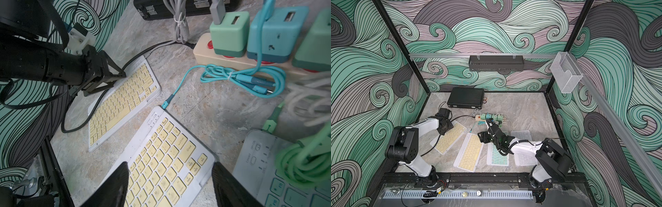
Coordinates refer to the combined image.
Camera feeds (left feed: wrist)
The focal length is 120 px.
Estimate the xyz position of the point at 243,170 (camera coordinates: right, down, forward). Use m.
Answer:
(0.092, 0.079, 0.143)

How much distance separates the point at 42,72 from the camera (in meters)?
0.185

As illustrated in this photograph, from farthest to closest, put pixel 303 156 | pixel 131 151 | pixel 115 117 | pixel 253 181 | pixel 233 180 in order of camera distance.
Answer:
1. pixel 115 117
2. pixel 131 151
3. pixel 253 181
4. pixel 303 156
5. pixel 233 180

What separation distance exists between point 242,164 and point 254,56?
12.9 centimetres

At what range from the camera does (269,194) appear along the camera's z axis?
0.127 m

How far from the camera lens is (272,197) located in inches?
4.89

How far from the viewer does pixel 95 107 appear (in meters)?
0.363

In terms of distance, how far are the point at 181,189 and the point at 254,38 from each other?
0.205 meters

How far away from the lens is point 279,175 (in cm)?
12.8

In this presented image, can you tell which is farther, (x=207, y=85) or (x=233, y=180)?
(x=207, y=85)

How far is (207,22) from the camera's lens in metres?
0.267

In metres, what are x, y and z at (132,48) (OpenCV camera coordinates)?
(-0.121, -0.167, 0.390)

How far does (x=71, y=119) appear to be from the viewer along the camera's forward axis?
42.1 cm

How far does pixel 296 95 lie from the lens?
0.288 feet

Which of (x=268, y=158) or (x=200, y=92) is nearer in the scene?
(x=268, y=158)

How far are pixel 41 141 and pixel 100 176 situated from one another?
42.2 cm

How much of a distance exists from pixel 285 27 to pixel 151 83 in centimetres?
23.1
